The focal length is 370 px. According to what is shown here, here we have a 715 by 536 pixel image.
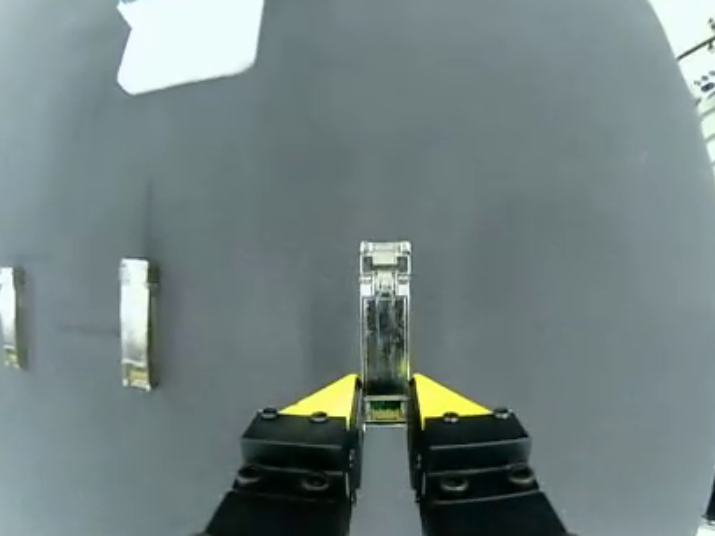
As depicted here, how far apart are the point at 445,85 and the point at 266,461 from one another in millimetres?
170

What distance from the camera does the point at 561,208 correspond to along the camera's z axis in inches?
6.08

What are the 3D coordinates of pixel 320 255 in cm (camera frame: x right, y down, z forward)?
(-1.5, -0.5, 15.3)

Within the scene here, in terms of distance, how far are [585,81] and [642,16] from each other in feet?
0.39

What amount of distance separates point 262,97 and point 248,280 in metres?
0.09

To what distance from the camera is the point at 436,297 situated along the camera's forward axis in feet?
0.50

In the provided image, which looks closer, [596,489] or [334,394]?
[334,394]

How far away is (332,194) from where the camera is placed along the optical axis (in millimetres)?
156

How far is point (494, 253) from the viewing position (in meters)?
0.15

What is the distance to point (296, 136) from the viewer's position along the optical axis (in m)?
0.16

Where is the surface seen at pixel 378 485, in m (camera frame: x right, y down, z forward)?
(0.007, 0.097, 0.145)

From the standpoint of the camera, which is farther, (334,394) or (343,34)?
(343,34)

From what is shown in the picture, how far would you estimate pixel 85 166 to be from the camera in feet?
0.52

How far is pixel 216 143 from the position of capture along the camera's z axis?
0.16 metres

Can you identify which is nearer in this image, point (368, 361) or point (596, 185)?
point (368, 361)

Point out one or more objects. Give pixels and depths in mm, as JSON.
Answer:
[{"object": "optical module", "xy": [387, 322], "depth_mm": 117}]

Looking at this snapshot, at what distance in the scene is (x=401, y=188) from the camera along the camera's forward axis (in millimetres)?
156
